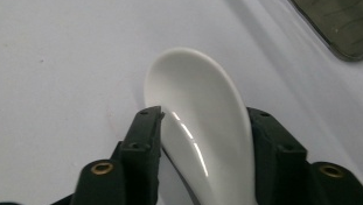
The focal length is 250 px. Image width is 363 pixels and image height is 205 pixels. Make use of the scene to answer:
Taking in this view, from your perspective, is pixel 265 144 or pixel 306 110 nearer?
pixel 265 144

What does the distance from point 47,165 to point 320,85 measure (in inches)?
5.09

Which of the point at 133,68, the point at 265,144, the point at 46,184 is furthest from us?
the point at 133,68

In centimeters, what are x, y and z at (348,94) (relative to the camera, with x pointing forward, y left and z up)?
(12.0, -7.8, 0.4)

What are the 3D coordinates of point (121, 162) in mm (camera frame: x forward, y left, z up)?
(67, 16, -16)

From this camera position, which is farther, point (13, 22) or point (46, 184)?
point (13, 22)

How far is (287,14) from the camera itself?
137mm

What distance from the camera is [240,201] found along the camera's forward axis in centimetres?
8.1

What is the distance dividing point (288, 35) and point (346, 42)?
0.084ft

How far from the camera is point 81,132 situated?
0.369 ft

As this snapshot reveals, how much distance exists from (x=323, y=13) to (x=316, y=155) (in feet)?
0.225

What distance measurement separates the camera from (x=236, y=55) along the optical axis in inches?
5.03

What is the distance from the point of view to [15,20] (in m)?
0.136

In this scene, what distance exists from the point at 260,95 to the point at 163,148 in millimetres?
54

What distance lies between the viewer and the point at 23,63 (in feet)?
0.413

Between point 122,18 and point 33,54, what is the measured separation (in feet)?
0.163

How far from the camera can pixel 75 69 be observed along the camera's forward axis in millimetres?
125

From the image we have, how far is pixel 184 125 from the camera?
9.4cm

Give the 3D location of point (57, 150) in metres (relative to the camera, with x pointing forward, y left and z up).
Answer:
(0.109, 0.054, -0.021)

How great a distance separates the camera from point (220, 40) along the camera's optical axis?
131 millimetres

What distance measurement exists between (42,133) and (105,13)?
71 millimetres

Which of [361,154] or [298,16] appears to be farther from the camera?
[298,16]

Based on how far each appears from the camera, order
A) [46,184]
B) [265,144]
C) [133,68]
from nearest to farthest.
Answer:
[265,144] < [46,184] < [133,68]
